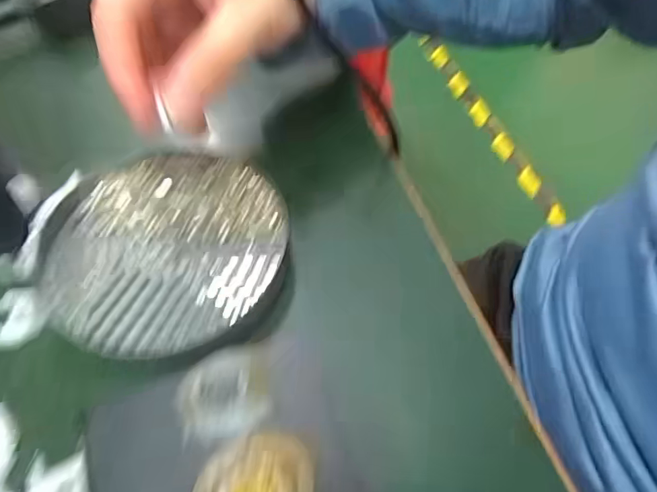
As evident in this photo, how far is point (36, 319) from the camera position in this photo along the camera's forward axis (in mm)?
221

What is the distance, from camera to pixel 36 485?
7.19 inches

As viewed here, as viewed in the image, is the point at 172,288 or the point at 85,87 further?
the point at 85,87

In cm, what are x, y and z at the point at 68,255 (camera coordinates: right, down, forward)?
(-12.6, 0.5, 23.6)

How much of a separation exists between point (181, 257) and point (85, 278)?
4.5 cm

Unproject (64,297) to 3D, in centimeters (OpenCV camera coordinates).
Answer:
(-12.2, 2.4, 22.5)

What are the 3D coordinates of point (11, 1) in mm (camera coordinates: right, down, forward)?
(-212, -164, 326)

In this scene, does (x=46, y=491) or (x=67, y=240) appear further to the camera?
(x=67, y=240)

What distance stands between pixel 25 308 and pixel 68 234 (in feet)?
0.132

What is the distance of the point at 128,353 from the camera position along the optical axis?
20.7 centimetres

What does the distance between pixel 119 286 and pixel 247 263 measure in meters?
0.060

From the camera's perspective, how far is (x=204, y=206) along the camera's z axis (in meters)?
0.247

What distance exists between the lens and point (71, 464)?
7.38 inches

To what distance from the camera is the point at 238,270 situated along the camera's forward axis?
0.234 meters

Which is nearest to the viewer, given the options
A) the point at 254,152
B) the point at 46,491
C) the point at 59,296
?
the point at 46,491

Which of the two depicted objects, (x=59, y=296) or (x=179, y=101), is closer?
(x=179, y=101)

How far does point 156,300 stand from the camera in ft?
0.734

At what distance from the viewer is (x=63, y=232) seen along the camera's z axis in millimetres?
242

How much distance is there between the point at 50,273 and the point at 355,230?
17.4cm

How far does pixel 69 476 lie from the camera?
0.603ft

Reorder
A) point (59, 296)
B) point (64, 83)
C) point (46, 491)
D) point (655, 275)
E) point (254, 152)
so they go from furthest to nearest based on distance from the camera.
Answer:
point (64, 83) > point (254, 152) > point (655, 275) > point (59, 296) > point (46, 491)

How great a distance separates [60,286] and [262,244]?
3.77 inches

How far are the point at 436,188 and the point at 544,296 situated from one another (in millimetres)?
1225
